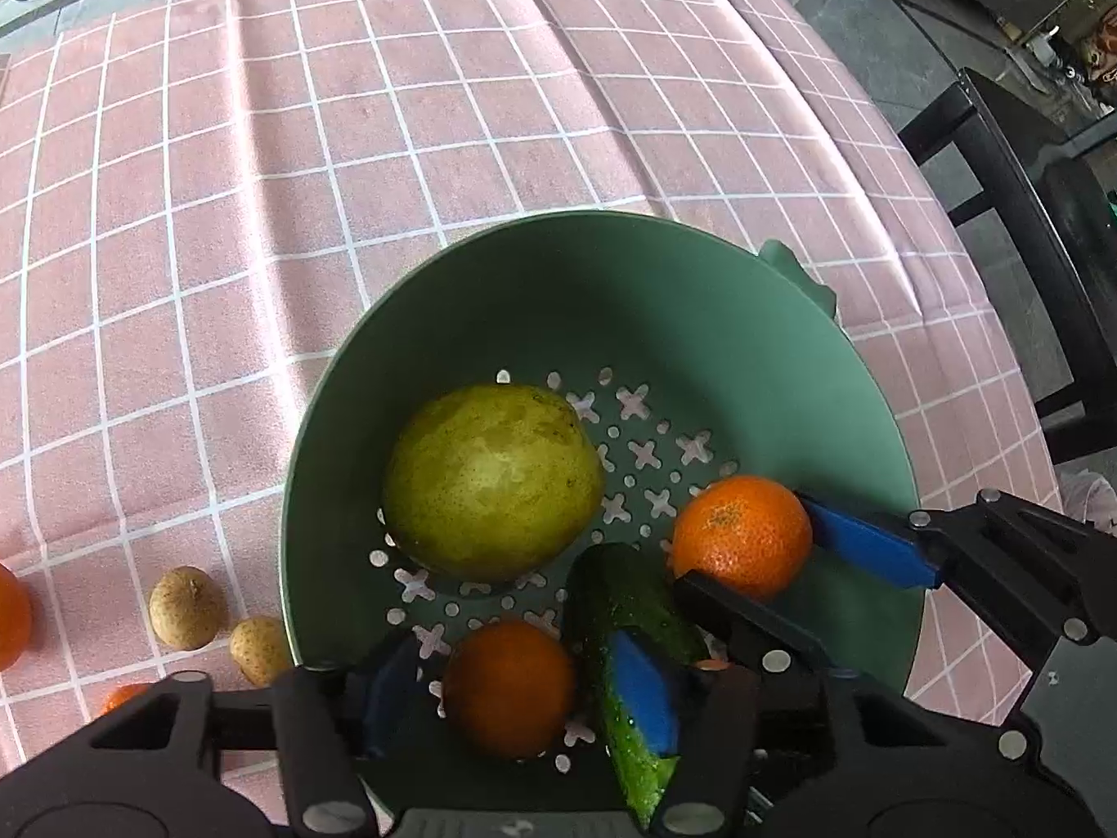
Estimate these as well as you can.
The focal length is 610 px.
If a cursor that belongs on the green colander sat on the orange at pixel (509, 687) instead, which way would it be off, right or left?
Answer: Left.
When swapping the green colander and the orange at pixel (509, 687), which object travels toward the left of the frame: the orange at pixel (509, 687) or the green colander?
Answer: The green colander.
